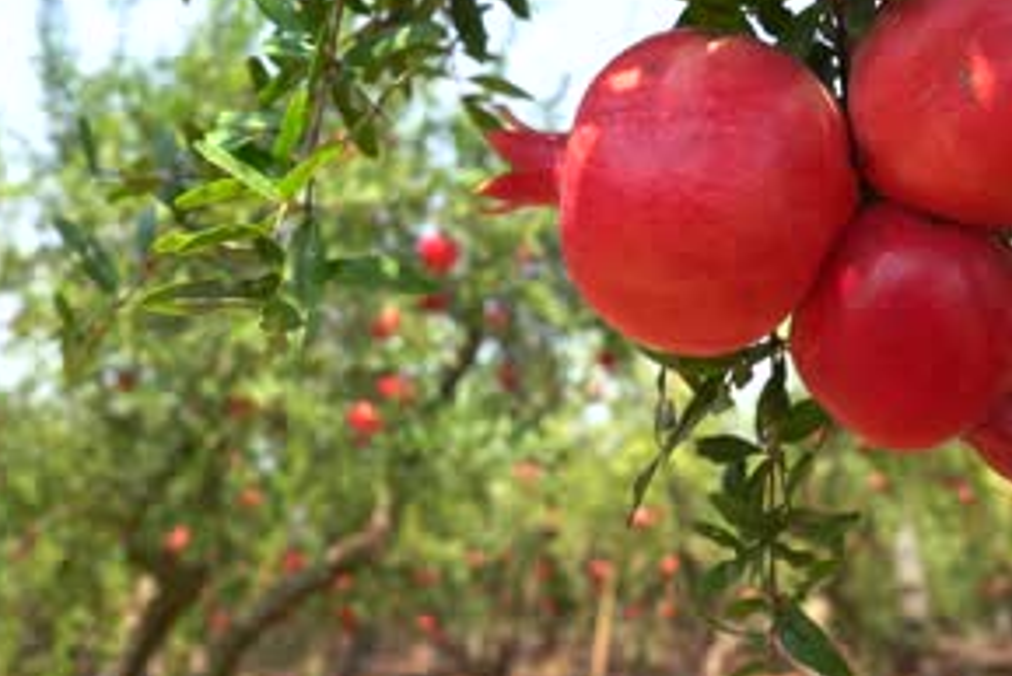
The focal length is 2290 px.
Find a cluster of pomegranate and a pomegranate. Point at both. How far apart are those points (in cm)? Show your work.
Cluster of pomegranate: pixel (831, 243), depth ~ 65.5 cm
Pomegranate: pixel (691, 187), depth ~ 62.6 cm
Gap across the image ~ 4.3 cm
Depth gap = 65.5 - 62.6 = 2.9 cm
Distance = sqrt(gap across the image**2 + depth gap**2) = sqrt(4.3**2 + 2.9**2) = 5.2 cm
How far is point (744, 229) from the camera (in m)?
0.625
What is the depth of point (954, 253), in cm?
64.9
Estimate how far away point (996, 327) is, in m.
0.655
